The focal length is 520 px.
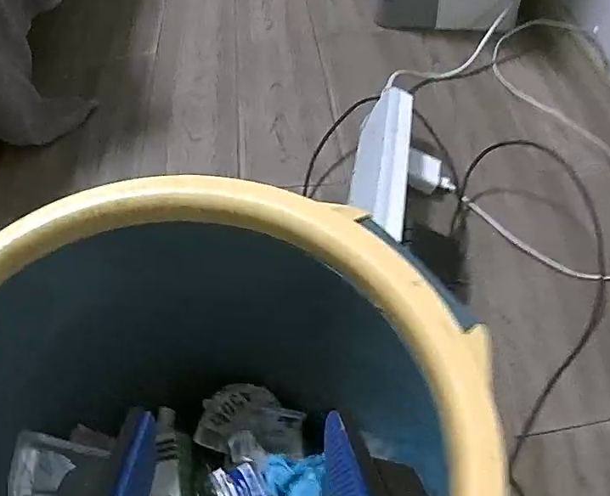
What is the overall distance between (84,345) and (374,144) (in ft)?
1.21

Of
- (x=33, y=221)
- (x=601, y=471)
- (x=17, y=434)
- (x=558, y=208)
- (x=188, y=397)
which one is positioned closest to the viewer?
(x=33, y=221)

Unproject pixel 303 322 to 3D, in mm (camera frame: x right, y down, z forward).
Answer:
(0, 37, 259)

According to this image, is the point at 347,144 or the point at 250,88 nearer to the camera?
the point at 347,144

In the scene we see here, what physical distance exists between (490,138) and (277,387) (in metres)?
0.43

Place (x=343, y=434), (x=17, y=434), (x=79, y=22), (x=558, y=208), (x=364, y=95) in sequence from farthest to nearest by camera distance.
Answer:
(x=79, y=22) → (x=364, y=95) → (x=558, y=208) → (x=17, y=434) → (x=343, y=434)

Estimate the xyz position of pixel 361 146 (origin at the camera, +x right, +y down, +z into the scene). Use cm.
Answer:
(6.5, -11.4, 58.1)

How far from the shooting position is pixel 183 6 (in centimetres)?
80.7

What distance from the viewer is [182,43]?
741 millimetres

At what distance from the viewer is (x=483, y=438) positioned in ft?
0.53

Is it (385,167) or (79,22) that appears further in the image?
(79,22)

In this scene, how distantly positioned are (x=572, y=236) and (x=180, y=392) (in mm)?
447

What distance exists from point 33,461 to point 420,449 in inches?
8.49

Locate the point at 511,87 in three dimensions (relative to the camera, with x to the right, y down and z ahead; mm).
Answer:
(294, -229, 674)

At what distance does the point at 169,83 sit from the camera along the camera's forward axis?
26.91 inches

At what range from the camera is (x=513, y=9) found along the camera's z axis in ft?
2.34

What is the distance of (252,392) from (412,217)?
27.2cm

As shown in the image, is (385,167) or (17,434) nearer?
(17,434)

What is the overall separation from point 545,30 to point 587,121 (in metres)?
0.19

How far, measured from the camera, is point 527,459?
404 mm

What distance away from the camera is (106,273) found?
0.24m

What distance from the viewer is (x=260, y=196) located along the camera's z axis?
0.720 feet

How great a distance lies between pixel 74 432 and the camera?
297 mm
